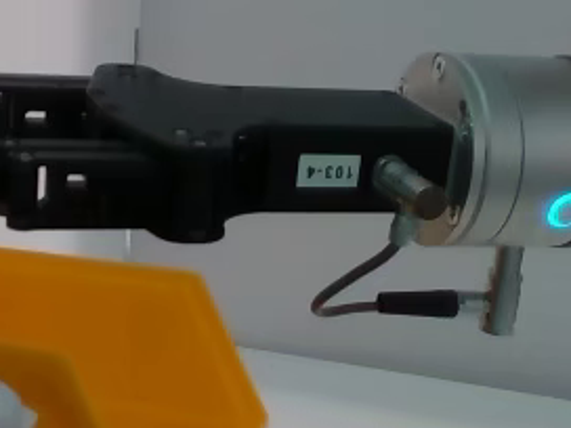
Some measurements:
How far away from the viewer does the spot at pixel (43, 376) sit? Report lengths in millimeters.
It's 408 mm away.

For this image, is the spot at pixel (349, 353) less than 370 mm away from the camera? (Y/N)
N.

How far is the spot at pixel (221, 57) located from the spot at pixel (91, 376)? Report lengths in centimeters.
37.8 cm or so.

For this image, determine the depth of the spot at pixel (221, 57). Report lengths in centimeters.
I'd say 88.1 cm.

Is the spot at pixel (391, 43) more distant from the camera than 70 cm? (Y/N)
Y.

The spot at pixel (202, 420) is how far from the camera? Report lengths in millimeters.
Looks like 536 mm.

